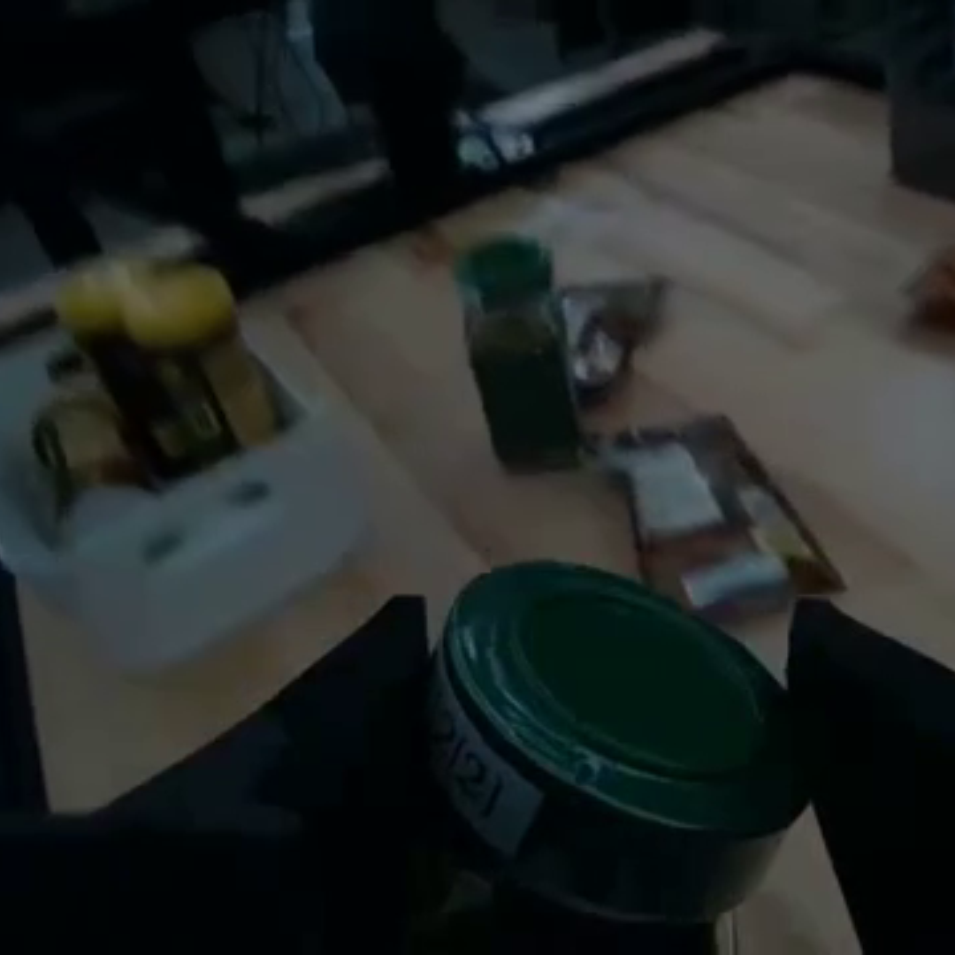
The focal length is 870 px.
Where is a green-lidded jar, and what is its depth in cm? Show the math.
Location: (606, 712)
Opposite edges: (435, 674), (786, 824)
Apparent size = √((786 - 435)² + (824 - 674)²) = 382 px
Physical size ≈ 3.8 cm
Distance from the camera = focal length × physical size / apparent size = 870 × 3.8 / 382 = 8.7 cm
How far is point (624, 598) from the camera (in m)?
0.106
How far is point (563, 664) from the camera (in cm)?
9.2
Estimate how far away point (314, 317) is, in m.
0.599
